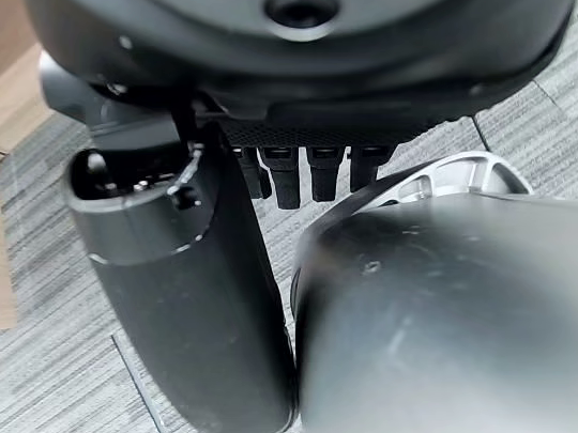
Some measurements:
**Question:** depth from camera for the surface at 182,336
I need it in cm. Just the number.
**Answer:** 6.9

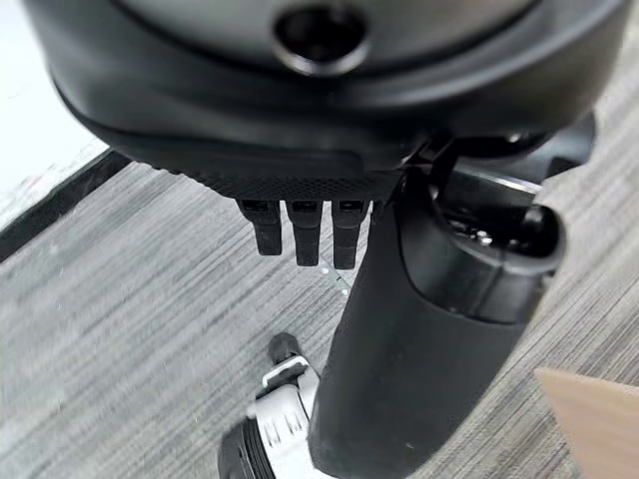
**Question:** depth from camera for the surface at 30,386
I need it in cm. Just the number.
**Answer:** 48.6

